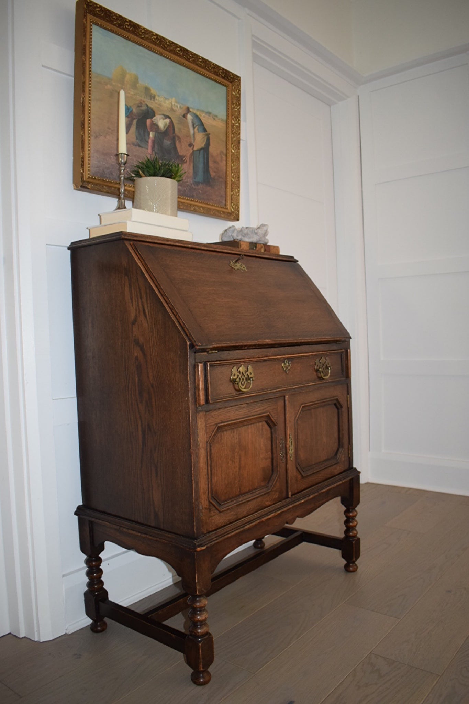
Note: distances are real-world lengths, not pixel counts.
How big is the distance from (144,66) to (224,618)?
199cm

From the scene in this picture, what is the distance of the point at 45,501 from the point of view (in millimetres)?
1782

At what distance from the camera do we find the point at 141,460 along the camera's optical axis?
1604 mm

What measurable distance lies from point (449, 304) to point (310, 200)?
1039 millimetres

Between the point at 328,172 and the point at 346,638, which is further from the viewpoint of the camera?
the point at 328,172

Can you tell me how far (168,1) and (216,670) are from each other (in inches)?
95.6

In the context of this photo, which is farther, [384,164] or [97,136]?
[384,164]

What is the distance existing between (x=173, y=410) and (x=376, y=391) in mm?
2376

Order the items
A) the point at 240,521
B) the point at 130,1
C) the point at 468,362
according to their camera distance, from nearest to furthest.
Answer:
the point at 240,521 < the point at 130,1 < the point at 468,362

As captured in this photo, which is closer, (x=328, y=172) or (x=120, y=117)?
(x=120, y=117)

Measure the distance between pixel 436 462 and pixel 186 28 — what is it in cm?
265

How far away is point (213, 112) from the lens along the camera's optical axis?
239 centimetres

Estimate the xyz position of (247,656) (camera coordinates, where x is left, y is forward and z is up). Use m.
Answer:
(-0.04, 1.68, -0.90)

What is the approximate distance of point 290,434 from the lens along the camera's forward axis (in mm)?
1840

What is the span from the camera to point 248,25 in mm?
2693

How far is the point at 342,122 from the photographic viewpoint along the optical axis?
11.9 feet

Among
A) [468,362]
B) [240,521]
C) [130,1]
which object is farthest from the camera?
[468,362]

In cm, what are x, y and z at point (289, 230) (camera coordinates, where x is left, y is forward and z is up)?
(-32, 325, 70)

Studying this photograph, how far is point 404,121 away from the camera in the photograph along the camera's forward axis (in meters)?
3.46

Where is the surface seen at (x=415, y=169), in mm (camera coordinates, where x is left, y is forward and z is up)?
(-1098, 3414, 1105)

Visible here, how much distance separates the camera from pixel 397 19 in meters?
3.39

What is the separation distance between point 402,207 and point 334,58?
96cm

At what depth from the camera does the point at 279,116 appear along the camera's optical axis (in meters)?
3.17
